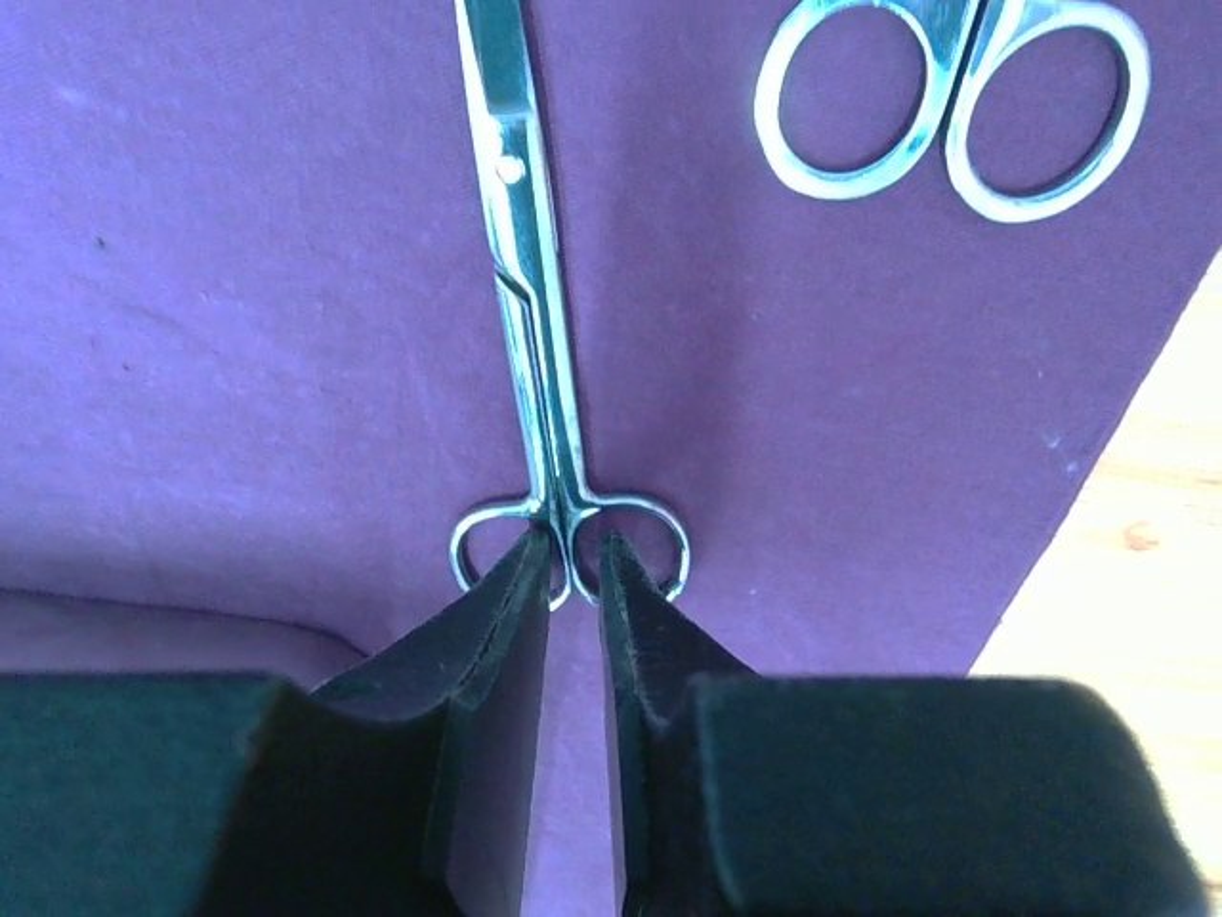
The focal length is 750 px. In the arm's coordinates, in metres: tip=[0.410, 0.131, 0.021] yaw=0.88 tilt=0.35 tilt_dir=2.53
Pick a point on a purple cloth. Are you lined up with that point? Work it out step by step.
Purple cloth: at (871, 392)
Spot straight below the gripper: (573, 551)
Offset right in the image: about 0.053 m
Offset up in the image: about 0.037 m
Image right, in the arm's axes = (cos(yaw), sin(yaw)) = (cos(0.88), sin(0.88)) = (0.637, 0.771)
Image up, in the arm's axes = (-sin(yaw), cos(yaw)) = (-0.771, 0.637)
Move = offset right * image right + offset up * image up = 0.053 * (0.637, 0.771) + 0.037 * (-0.771, 0.637) = (0.005, 0.064) m
Goal = tip + move = (0.410, 0.131) + (0.005, 0.064) = (0.415, 0.195) m
Length of the move = sqrt(0.005^2 + 0.064^2) = 0.064 m
Lined up (within 0.02 m)? 0.064 >= 0.02, so no
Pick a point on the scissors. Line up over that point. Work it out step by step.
Scissors: at (1003, 37)
Spot straight below the gripper: (573, 551)
Offset right in the image: about 0.061 m
Offset up in the image: about 0.092 m
Image right, in the arm's axes = (cos(yaw), sin(yaw)) = (cos(0.88), sin(0.88)) = (0.637, 0.771)
Image up, in the arm's axes = (-sin(yaw), cos(yaw)) = (-0.771, 0.637)
Move = offset right * image right + offset up * image up = 0.061 * (0.637, 0.771) + 0.092 * (-0.771, 0.637) = (-0.032, 0.106) m
Goal = tip + move = (0.410, 0.131) + (-0.032, 0.106) = (0.378, 0.237) m
Length of the move = sqrt((-0.032)^2 + 0.106^2) = 0.111 m
Lined up already (within 0.02 m)? 0.111 >= 0.02, so no
